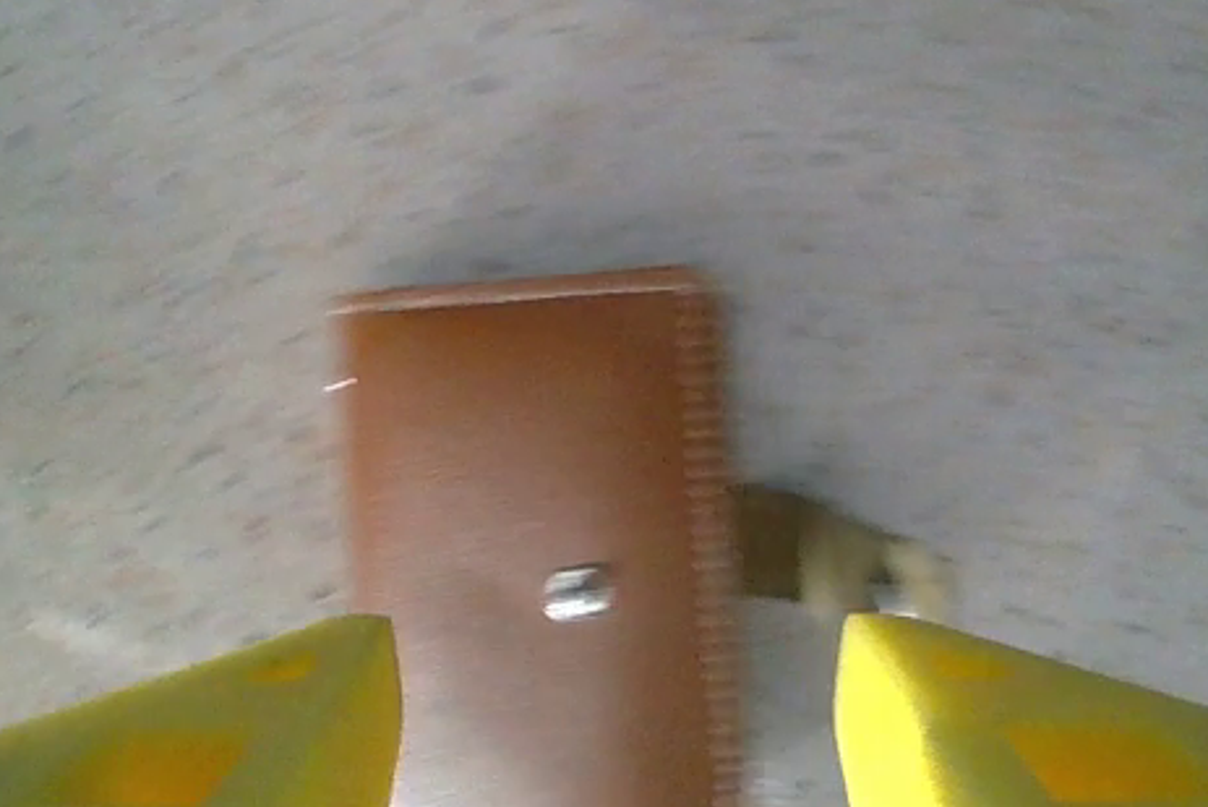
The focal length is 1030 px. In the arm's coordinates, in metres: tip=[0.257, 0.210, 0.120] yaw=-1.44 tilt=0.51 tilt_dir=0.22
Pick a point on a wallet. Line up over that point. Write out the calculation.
Wallet: at (541, 536)
Spot straight below the gripper: (638, 524)
Offset right in the picture ≈ -0.016 m
Offset up in the picture ≈ -0.003 m
Picture right, in the arm's axes = (cos(yaw), sin(yaw)) = (cos(-1.44), sin(-1.44)) = (0.130, -0.991)
Picture up, in the arm's axes = (-sin(yaw), cos(yaw)) = (0.991, 0.130)
Move = offset right × picture right + offset up × picture up = -0.016 × (0.130, -0.991) + (-0.003) × (0.991, 0.130) = (-0.005, 0.015) m
Goal = tip + move = (0.257, 0.210) + (-0.005, 0.015) = (0.252, 0.225) m
Distance to move = √((-0.005)² + 0.015²) = 0.016 m
Already lined up (within 0.02 m)? 0.016 < 0.02, so yes
